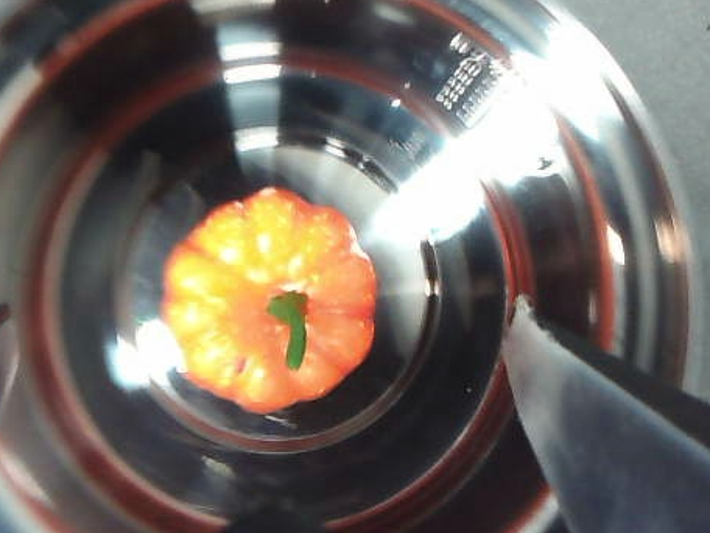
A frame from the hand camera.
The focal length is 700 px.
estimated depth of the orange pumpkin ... 227 millimeters.
